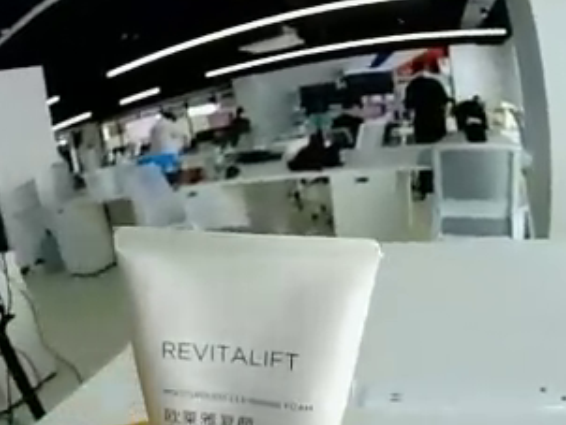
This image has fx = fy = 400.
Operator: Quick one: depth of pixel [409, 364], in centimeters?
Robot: About 51 cm from the camera.
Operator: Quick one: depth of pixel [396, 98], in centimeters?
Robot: About 474 cm from the camera.
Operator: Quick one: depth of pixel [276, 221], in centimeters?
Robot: About 337 cm from the camera.
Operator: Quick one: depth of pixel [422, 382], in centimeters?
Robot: About 47 cm from the camera.
